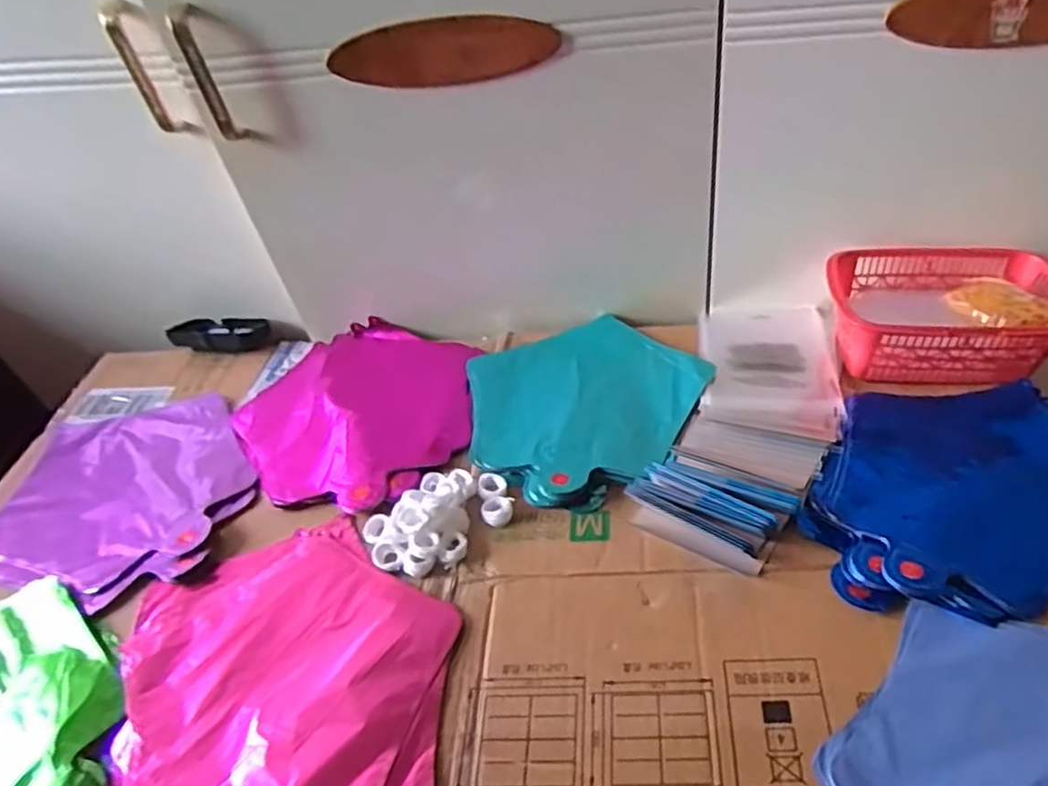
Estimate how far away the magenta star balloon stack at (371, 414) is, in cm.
68.6
